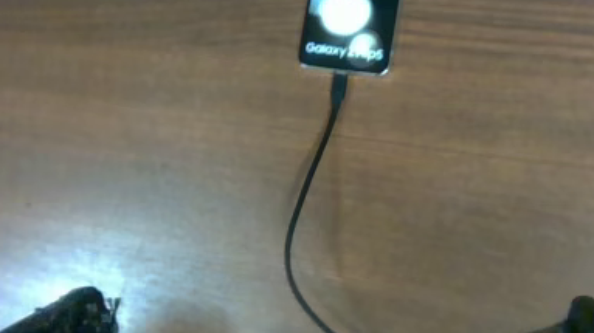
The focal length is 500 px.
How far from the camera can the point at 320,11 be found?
371 mm

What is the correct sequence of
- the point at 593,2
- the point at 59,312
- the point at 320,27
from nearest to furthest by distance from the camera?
the point at 59,312
the point at 593,2
the point at 320,27

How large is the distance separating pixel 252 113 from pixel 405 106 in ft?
0.399

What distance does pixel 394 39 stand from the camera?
35.4 centimetres

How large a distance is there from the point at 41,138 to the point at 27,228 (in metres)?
0.084

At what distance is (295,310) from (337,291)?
36 millimetres

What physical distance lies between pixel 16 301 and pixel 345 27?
0.390 m

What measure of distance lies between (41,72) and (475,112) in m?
0.394

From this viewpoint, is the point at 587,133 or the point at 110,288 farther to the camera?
the point at 110,288

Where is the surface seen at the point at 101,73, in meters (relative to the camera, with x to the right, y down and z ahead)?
(-0.172, -0.083, 0.458)

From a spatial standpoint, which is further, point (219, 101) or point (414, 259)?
point (219, 101)

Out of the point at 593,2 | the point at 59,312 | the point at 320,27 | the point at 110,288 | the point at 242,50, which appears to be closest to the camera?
the point at 59,312

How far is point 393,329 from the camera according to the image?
1.163ft

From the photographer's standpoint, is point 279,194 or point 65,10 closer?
point 279,194

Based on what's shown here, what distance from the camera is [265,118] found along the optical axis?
0.394 metres

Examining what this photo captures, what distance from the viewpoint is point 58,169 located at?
0.475m

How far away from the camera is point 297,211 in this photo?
38.1 cm

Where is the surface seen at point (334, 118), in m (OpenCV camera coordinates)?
(0.028, -0.036, 0.370)

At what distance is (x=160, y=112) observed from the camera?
433mm

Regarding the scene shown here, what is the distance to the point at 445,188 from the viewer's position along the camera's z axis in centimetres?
34.0

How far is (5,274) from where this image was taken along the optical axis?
49.7 cm

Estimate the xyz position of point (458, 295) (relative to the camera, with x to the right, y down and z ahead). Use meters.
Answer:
(0.109, 0.087, 0.337)

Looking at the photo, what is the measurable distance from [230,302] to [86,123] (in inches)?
8.16
